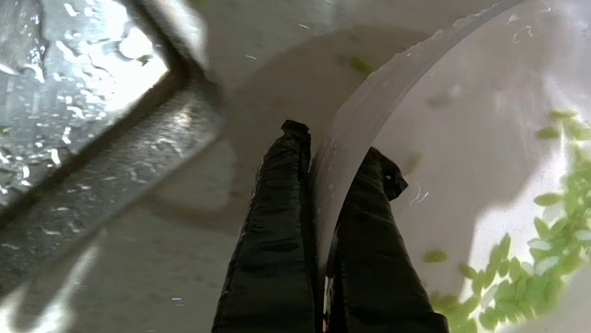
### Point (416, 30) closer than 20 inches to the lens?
Yep.

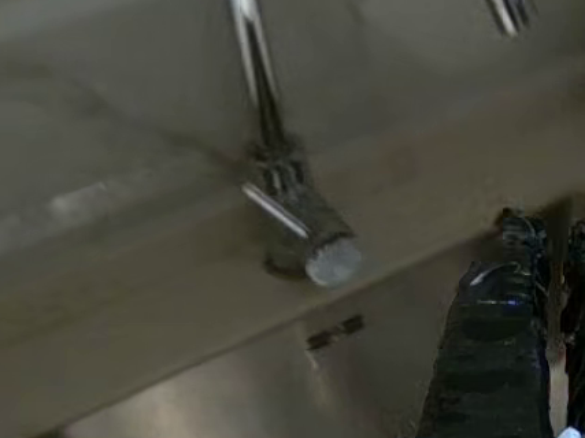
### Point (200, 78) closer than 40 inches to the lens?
Yep.

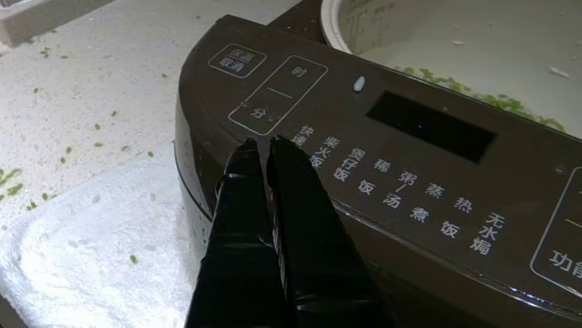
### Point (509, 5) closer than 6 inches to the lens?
Nope.

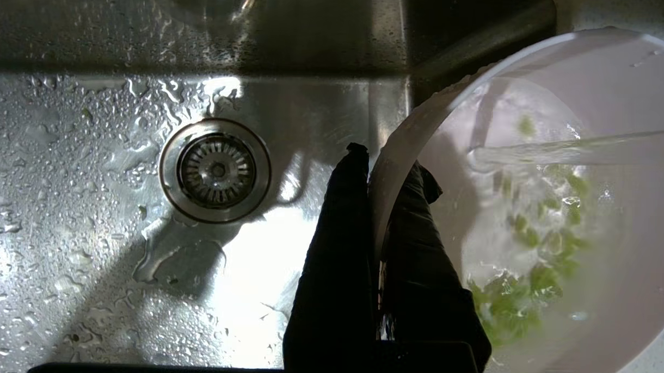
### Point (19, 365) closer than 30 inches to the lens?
Yep.

